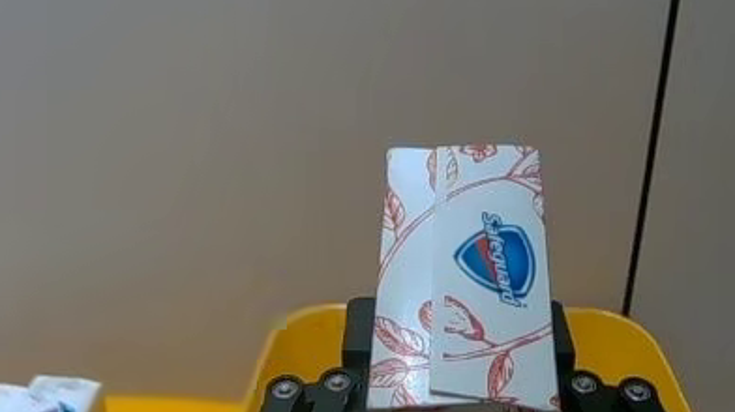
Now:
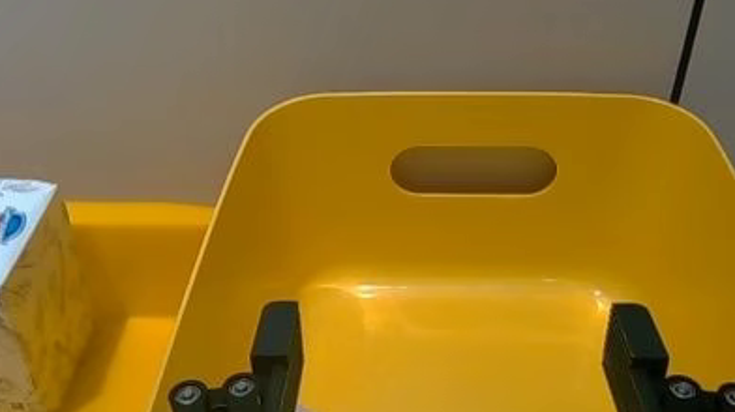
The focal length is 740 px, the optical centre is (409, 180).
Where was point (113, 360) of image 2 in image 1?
out of view
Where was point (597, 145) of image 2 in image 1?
hidden
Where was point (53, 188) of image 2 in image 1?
[98, 386]
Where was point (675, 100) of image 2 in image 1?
[626, 312]
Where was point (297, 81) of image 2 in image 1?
[309, 295]
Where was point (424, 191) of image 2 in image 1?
hidden
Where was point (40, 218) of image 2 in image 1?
out of view
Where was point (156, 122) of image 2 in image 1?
[186, 326]
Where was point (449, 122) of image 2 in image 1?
hidden
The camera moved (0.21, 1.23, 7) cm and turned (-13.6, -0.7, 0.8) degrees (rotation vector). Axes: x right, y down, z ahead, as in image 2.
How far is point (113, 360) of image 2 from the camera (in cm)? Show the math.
Same point in image 1: out of view, so can't triangulate
Estimated depth ≈ 36.5 cm
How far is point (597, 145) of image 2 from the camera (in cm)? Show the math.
Same point in image 1: hidden, so can't triangulate
Estimated depth ≈ 35.0 cm
